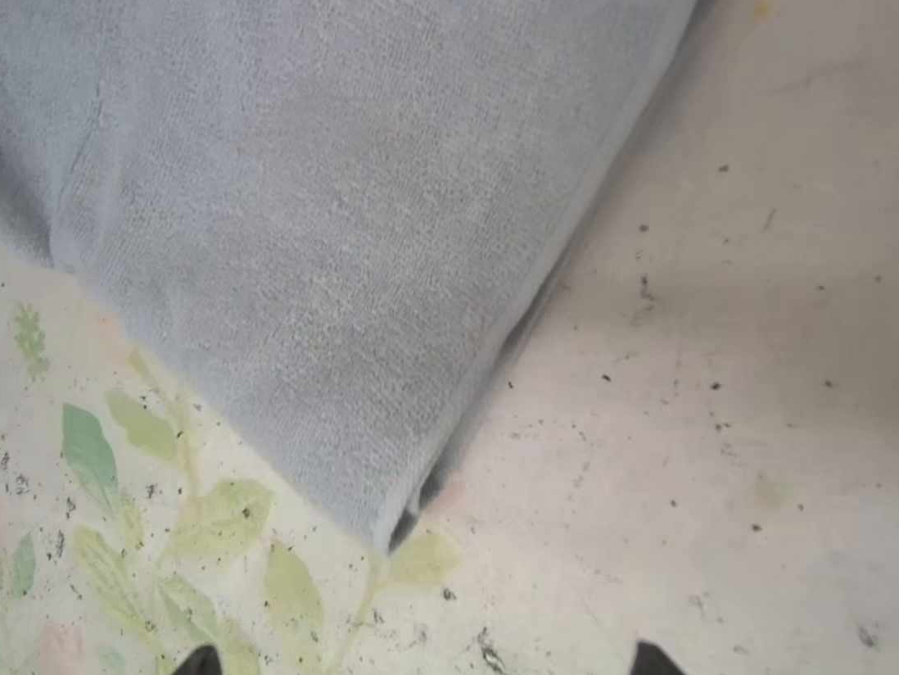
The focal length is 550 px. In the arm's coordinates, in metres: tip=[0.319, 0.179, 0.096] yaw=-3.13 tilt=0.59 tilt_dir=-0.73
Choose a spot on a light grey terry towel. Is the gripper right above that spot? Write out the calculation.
Light grey terry towel: at (273, 80)
Where the gripper would land: (537, 513)
Offset right in the picture ≈ -0.083 m
Offset up in the picture ≈ 0.126 m
Picture right, in the arm's axes = (cos(yaw), sin(yaw)) = (cos(-3.13), sin(-3.13)) = (-1.000, -0.012)
Picture up, in the arm's axes = (-sin(yaw), cos(yaw)) = (0.012, -1.000)
Move = offset right * picture right + offset up * picture up = -0.083 * (-1.000, -0.012) + 0.126 * (0.012, -1.000) = (0.085, -0.125) m
New position = tip + move = (0.319, 0.179) + (0.085, -0.125) = (0.404, 0.054) m
Length of the move = sqrt(0.085^2 + (-0.125)^2) = 0.151 m
Lined up (within 0.02 m)? 0.151 >= 0.02, so no
